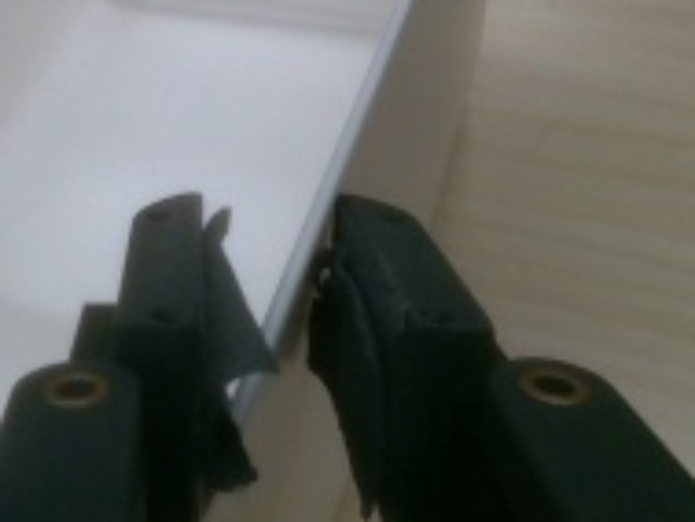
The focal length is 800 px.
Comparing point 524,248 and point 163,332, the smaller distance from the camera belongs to point 163,332.
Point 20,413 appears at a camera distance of 2.5 inches.
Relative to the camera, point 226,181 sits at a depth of 10.8 inches.
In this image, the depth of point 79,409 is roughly 2.5 inches.
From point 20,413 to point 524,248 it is 8.6 inches.
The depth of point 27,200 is 10.7 inches.
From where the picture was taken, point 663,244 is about 10.4 inches away.
